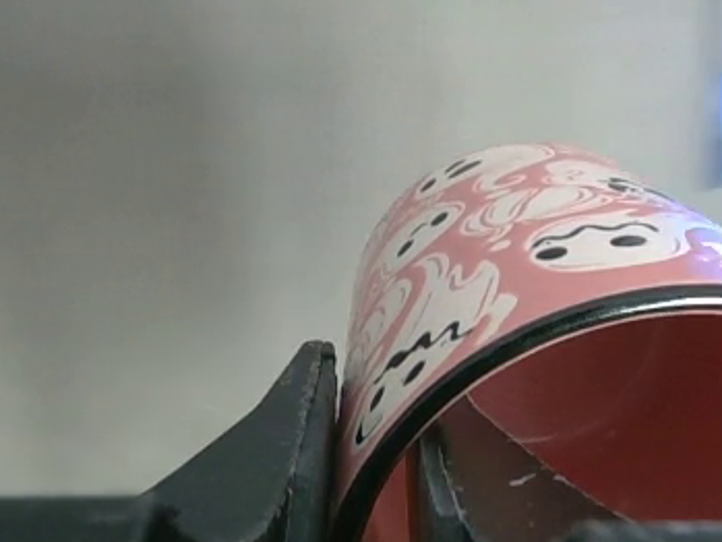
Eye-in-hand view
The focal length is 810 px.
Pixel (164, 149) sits 23 cm from the camera.
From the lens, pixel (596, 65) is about 43 cm away.
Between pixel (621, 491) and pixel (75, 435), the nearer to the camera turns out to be pixel (621, 491).
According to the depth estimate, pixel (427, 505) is 8 cm from the camera.
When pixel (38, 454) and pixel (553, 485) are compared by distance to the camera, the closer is pixel (553, 485).
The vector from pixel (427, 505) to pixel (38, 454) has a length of 17 cm.
